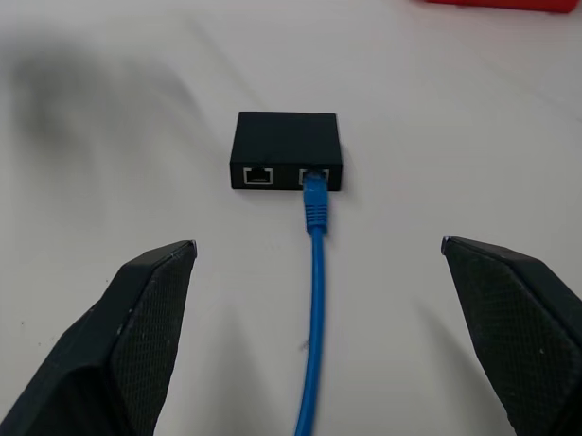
How much distance separates the camera from point (x=68, y=154)? Answer in meters. Roughly is fine.
0.20 m
Where along the depth axis is point (x=349, y=246), counting from the camera? Answer in meters. Roughly is fine.
0.17 m
how much further back is point (x=175, y=104) compared to point (x=160, y=357)
Answer in meters. Roughly is fine.
0.16 m
Is the distance from the camera to point (x=483, y=301) greater than the distance to point (x=10, y=144)?
No
